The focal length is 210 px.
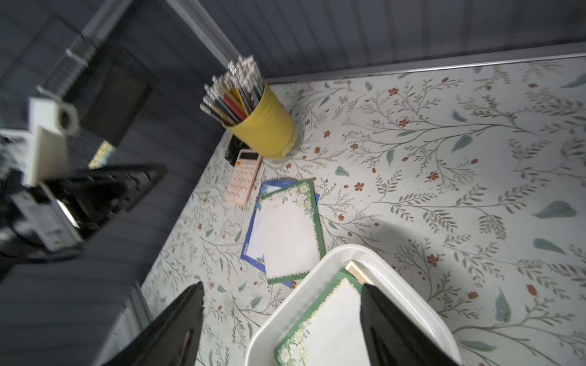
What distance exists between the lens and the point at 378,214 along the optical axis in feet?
1.08

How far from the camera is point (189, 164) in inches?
26.46

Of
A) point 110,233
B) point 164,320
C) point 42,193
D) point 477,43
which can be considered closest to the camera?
point 164,320

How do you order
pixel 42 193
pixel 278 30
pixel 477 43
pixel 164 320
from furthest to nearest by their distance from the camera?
pixel 278 30 > pixel 477 43 > pixel 42 193 > pixel 164 320

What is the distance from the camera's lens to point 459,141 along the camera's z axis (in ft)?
1.00

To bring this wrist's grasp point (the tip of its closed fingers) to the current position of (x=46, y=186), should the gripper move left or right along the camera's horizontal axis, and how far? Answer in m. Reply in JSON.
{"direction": "left", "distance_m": 0.211}

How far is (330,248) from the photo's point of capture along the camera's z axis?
1.161ft

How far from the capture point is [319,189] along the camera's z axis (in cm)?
41.3

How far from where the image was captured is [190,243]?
57.2cm

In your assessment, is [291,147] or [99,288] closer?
[291,147]

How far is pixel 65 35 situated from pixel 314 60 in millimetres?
548

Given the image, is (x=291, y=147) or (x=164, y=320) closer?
(x=164, y=320)

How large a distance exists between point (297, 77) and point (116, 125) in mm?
457

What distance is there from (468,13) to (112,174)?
21.06 inches

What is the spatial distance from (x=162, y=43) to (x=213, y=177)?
361 mm

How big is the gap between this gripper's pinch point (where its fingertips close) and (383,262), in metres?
0.19

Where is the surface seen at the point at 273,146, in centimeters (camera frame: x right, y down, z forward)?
(-2.2, -6.5, 42.7)

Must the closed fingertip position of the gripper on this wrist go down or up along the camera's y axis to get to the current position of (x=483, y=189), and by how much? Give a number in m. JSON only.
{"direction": "up", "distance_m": 0.038}

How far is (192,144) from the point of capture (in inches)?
26.16

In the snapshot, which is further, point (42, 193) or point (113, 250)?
point (113, 250)

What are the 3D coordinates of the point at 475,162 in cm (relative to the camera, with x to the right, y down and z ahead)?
(26.7, -2.2, 28.7)

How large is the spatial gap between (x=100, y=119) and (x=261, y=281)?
43.8 centimetres

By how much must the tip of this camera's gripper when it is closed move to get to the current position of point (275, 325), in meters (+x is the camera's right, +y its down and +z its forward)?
(-0.013, 0.155, 0.214)

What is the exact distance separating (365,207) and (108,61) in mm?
632

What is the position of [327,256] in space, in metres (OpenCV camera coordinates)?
(0.060, 0.100, 0.285)

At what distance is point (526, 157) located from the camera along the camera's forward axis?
259 mm

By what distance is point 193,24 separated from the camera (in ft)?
1.85
